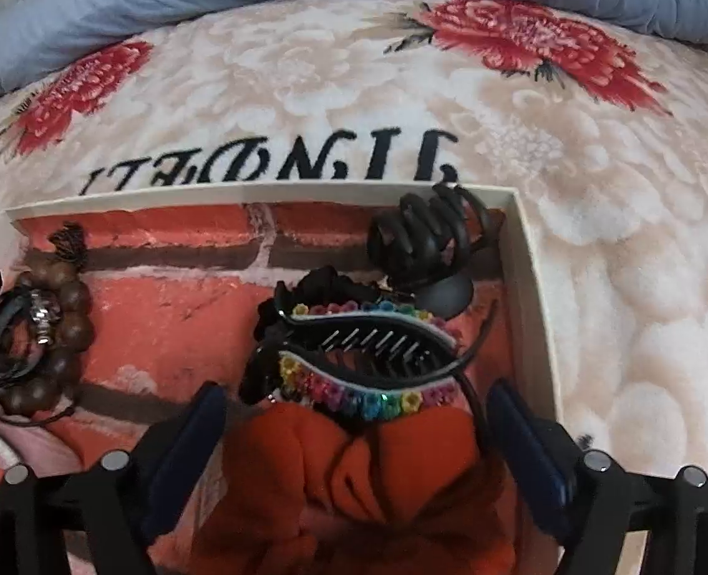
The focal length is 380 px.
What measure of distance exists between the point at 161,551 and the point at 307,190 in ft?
0.565

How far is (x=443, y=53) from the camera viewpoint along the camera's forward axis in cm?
28.2

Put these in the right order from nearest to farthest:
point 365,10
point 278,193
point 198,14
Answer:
1. point 278,193
2. point 365,10
3. point 198,14

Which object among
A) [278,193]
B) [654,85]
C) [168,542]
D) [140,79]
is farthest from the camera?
[140,79]

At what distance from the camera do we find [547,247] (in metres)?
0.178

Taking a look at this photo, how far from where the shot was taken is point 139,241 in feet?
0.646

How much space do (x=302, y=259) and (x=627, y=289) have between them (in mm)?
161

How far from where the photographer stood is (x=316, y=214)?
18.0 cm

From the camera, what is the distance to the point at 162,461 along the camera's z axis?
0.234 ft

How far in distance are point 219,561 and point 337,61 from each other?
33.8cm

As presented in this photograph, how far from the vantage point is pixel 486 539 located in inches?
3.51

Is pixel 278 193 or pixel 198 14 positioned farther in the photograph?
pixel 198 14

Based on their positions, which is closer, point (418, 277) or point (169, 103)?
point (418, 277)

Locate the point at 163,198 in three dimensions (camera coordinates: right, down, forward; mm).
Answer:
(-98, -46, 178)

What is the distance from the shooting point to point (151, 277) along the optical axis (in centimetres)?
18.4

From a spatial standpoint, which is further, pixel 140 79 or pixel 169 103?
pixel 140 79

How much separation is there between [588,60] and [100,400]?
468 mm

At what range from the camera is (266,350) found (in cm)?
12.2

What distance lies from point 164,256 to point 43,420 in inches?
4.54

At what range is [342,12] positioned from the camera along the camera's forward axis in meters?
0.358

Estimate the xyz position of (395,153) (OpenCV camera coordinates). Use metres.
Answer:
(0.025, -0.079, 0.217)

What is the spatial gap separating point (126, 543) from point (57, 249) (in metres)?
0.202

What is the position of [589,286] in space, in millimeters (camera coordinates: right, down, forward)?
(114, 0, 161)
